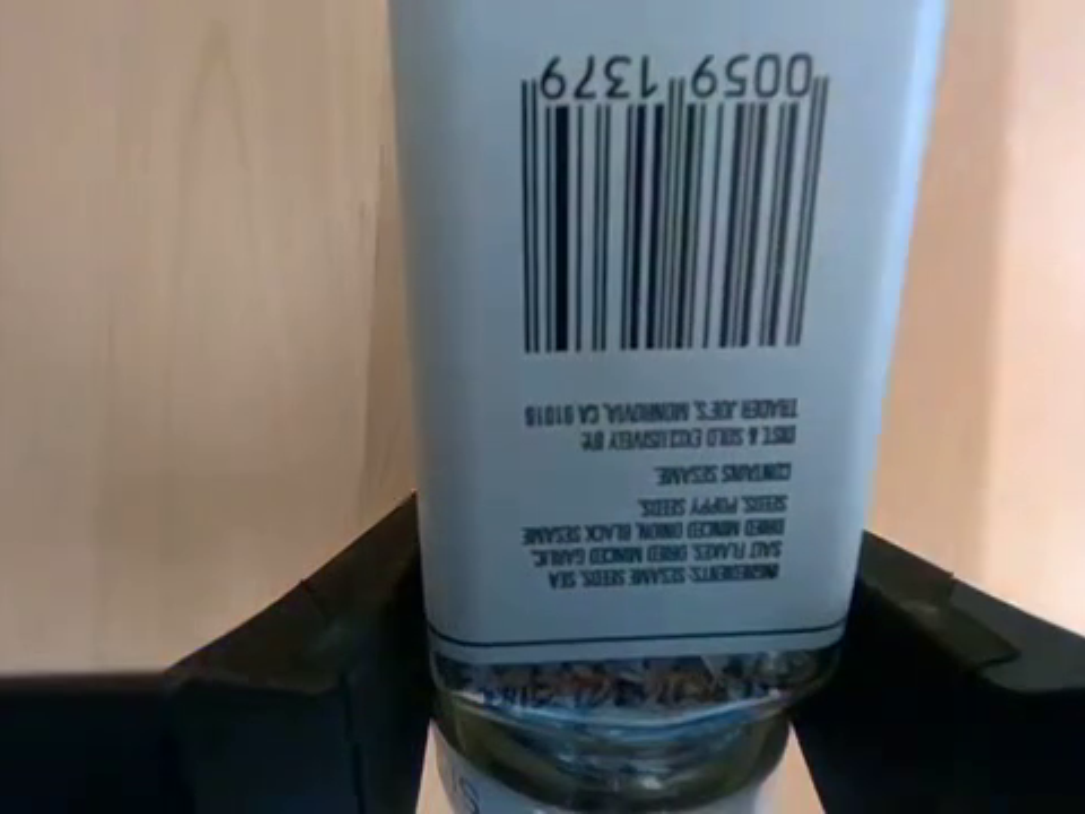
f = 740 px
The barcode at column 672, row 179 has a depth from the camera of 0.058 m.
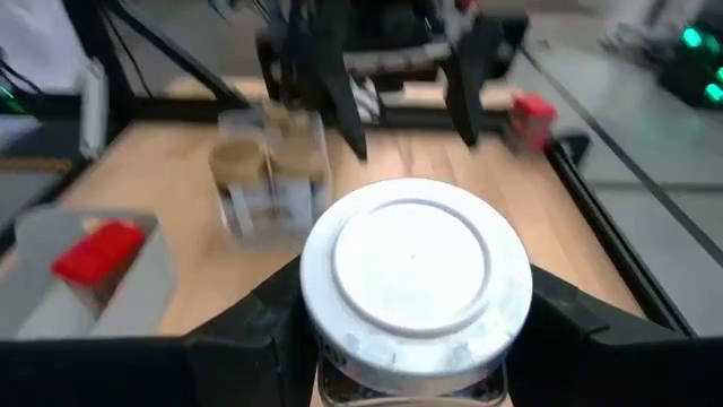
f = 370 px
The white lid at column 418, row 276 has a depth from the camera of 0.074 m.
